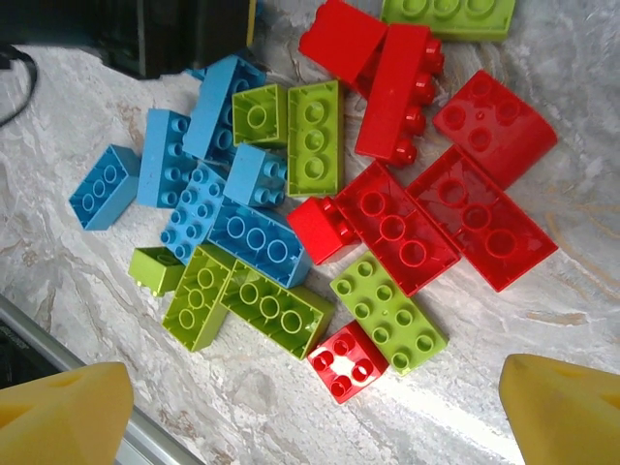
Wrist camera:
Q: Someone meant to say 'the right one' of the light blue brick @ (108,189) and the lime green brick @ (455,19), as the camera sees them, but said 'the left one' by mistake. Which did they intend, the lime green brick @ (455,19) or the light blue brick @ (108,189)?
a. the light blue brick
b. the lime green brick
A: b. the lime green brick
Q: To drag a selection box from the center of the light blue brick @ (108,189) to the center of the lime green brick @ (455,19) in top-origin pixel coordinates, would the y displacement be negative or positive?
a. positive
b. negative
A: b. negative
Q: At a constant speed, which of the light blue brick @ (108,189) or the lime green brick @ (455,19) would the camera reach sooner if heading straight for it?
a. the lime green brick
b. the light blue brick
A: a. the lime green brick
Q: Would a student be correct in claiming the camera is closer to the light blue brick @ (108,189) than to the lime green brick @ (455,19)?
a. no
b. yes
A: a. no
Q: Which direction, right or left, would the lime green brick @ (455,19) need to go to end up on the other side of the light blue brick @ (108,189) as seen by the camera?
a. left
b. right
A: a. left
